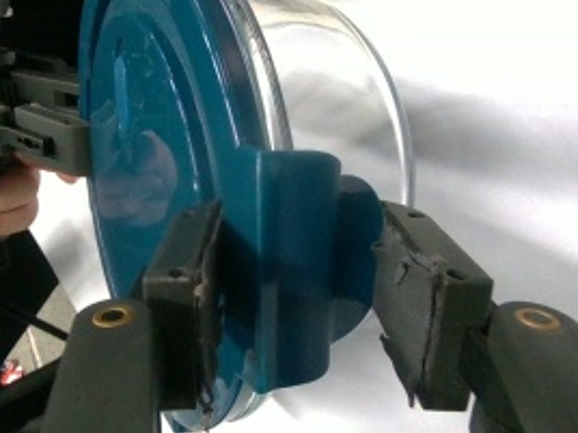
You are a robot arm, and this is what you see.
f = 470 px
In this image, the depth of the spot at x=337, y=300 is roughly 4.1 inches.
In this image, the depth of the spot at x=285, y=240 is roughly 3.5 inches.
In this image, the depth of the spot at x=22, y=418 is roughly 2.3 inches.
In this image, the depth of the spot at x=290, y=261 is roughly 3.5 inches.
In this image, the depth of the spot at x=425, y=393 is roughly 3.0 inches.
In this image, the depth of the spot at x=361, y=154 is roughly 9.4 inches.
